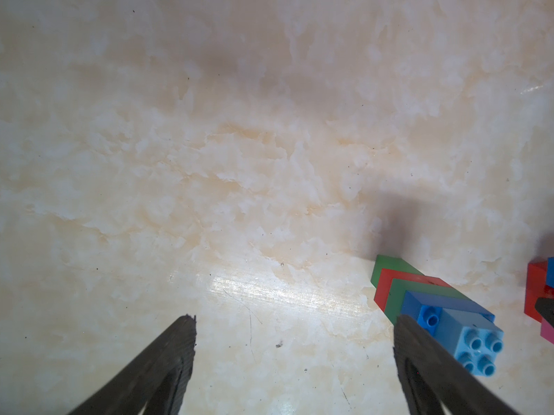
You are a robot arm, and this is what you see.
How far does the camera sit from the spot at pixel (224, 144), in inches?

Around 8.8 inches.

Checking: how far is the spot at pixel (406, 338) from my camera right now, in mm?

Approximately 82 millimeters.

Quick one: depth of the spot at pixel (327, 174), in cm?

23.6 centimeters, roughly.

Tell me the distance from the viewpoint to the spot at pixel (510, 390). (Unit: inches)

Roughly 11.9 inches from the viewpoint.

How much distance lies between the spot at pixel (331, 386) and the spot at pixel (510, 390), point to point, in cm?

Somewhere around 25.7 centimeters.

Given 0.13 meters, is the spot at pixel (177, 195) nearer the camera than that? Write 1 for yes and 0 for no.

0

